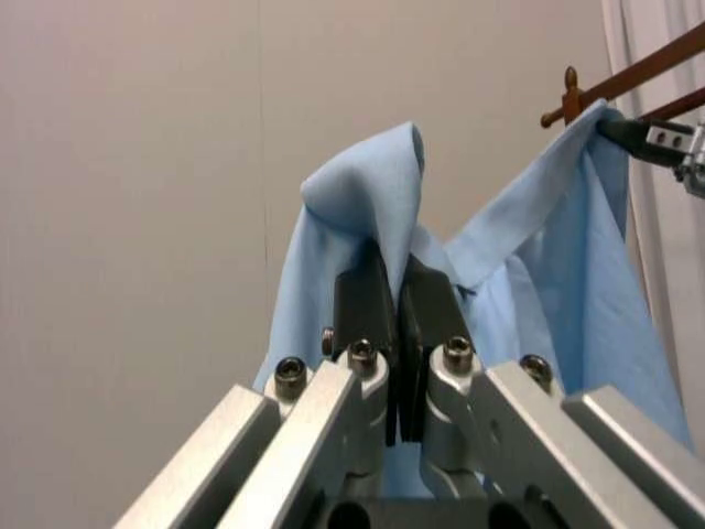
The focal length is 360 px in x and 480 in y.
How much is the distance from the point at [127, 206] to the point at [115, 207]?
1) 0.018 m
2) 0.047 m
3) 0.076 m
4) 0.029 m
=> 1
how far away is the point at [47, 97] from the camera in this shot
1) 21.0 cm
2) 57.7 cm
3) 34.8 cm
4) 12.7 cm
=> 2
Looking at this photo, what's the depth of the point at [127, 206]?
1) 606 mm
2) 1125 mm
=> 1
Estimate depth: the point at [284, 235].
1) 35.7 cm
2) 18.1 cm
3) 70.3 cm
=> 3
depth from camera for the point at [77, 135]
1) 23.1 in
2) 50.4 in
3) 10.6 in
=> 1
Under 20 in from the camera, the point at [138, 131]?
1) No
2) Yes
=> 1
